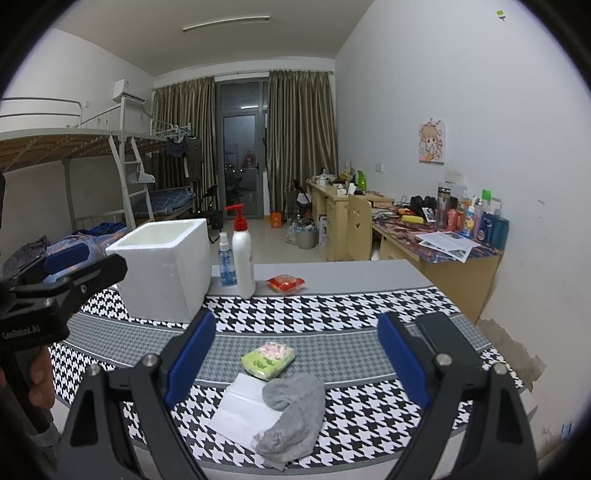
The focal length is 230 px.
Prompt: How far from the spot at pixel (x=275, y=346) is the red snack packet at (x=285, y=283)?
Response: around 180 mm

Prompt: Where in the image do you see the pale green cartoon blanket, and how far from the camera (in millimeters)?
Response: pale green cartoon blanket not visible

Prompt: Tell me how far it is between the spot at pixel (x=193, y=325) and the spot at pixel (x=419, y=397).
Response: around 103 mm

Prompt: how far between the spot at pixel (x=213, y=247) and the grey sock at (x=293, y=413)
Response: around 2845 mm

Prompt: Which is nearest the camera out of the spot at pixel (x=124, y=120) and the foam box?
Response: the foam box

